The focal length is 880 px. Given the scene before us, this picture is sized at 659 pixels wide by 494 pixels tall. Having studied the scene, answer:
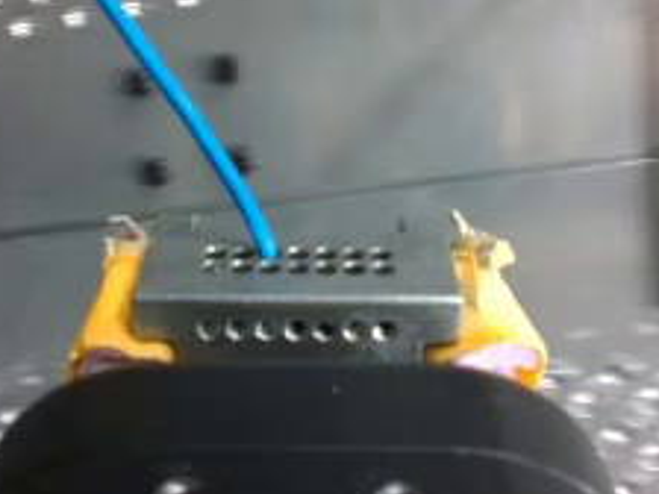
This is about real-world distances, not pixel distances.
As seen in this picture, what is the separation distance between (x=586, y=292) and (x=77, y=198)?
183 mm

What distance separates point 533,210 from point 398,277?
196mm

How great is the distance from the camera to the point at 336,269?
4.66 inches

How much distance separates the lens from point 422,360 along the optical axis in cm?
11.7

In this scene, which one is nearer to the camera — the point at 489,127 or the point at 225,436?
the point at 225,436

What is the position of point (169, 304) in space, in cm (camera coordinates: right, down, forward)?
(-2.0, 0.7, 11.2)

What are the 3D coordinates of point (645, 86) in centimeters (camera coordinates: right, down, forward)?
(10.0, -5.1, 28.4)

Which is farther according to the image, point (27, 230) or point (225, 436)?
point (27, 230)

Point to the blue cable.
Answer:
(127, 33)

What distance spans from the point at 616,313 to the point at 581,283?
0.051 ft

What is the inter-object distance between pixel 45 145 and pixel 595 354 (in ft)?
0.685

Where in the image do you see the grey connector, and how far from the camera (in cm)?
[292,289], 11.3 cm

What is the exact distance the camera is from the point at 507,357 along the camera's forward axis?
115 mm

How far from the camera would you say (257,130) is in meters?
0.312

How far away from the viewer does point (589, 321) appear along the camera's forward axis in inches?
12.11

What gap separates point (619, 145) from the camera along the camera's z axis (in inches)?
11.44

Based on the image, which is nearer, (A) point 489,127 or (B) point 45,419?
(B) point 45,419

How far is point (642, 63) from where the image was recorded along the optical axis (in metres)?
0.282

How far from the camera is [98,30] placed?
1.004ft
